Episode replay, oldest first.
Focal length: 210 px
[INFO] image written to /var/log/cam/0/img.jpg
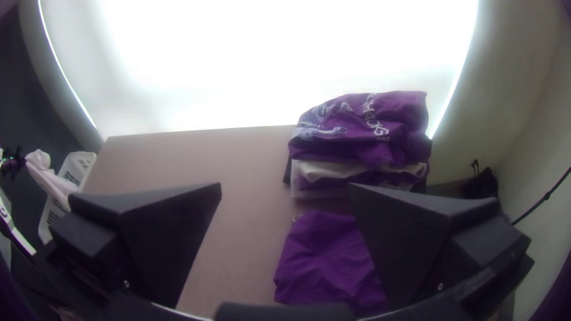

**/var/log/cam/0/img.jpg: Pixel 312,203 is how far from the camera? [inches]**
The depth of pixel 312,203 is 17.0 in.

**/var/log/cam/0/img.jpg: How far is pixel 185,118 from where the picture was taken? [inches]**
The depth at pixel 185,118 is 30.7 in.

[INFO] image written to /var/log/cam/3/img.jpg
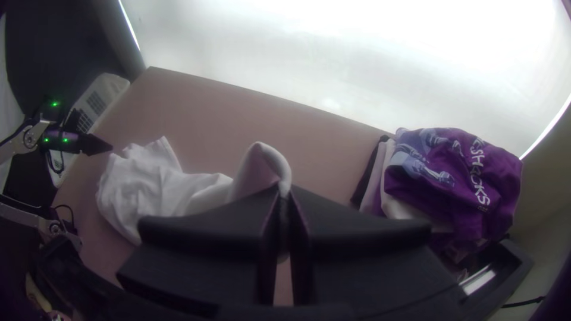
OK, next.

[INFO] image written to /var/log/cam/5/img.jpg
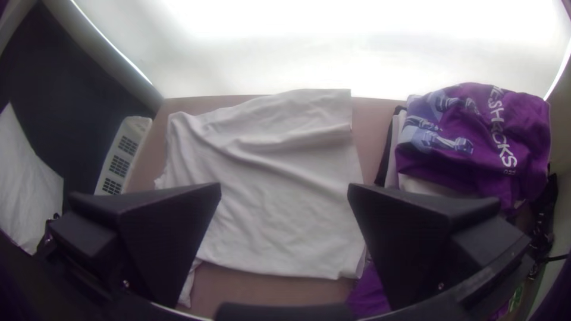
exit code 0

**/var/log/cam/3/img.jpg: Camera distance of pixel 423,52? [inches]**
Pixel 423,52 sits 14.7 in from the camera.

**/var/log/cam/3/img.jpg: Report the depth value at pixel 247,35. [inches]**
The depth of pixel 247,35 is 22.2 in.

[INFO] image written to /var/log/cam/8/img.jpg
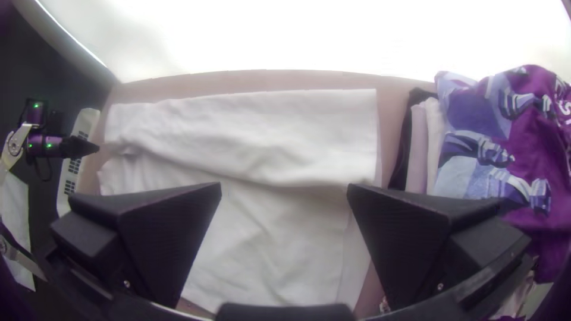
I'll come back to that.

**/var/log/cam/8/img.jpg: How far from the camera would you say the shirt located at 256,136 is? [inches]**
The camera's distance to the shirt located at 256,136 comes out to 11.3 in.

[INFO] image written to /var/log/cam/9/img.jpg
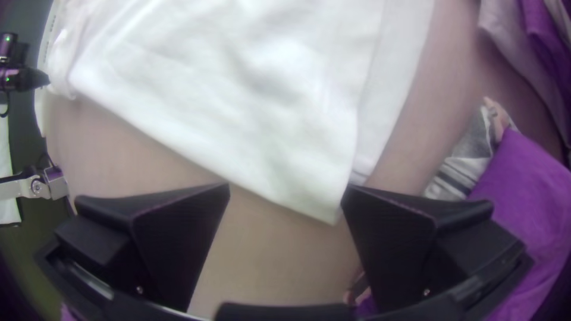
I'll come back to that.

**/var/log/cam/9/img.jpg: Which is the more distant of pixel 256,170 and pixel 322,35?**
Measured from the camera, the farther of pixel 256,170 and pixel 322,35 is pixel 256,170.

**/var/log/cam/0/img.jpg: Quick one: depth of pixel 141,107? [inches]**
The estimated depth of pixel 141,107 from the camera is 29.1 in.

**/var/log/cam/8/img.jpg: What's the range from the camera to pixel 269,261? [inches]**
Pixel 269,261 sits 8.5 in from the camera.

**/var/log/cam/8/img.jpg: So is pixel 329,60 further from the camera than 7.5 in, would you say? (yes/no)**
Yes

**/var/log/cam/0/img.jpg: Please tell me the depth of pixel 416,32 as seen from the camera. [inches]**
The distance between the lens and pixel 416,32 is 18.8 in.

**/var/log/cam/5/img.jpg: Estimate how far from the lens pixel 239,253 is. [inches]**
Looking through the camera, pixel 239,253 is about 14.5 in away.

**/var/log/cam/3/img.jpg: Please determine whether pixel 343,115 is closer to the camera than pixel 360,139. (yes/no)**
No

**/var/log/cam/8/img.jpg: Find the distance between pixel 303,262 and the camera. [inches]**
The camera sees pixel 303,262 at a depth of 8.1 in.

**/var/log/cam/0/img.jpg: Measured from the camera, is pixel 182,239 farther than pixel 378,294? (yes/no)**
No

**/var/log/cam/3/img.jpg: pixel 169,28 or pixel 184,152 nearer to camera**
Of pixel 169,28 and pixel 184,152, the shallower in depth is pixel 184,152.

